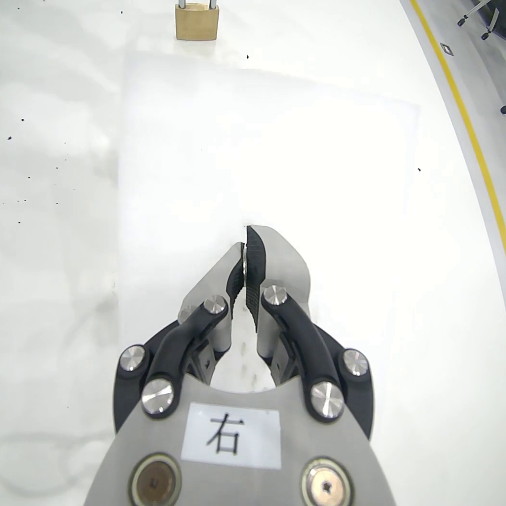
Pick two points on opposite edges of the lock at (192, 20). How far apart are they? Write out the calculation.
True size ≈ 4.5 cm
Edge pixels: (175, 20), (218, 20)
Apparent size = 218 - 175 = 43 px
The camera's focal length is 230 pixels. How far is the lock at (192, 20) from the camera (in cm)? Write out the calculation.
Depth = focal length * true size / apparent size = 230 * 4.5 / 43 = 24.1 cm
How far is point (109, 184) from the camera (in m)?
0.198
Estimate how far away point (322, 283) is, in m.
0.211
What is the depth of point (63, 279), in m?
0.174
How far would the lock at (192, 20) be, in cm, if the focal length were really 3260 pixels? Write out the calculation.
Depth = focal length * true size / apparent size = 3260 * 4.5 / 43 = 341.2 cm
